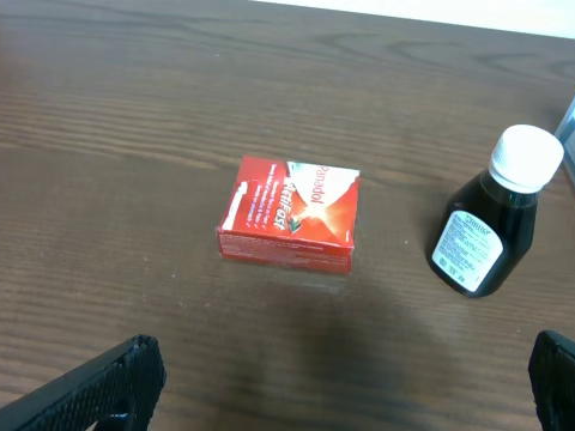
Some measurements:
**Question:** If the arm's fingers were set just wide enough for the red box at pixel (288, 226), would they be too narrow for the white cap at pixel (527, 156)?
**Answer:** No.

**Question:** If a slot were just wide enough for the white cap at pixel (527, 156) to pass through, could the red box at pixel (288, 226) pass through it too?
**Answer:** No.

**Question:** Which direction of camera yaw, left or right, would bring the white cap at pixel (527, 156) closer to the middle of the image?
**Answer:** Right.

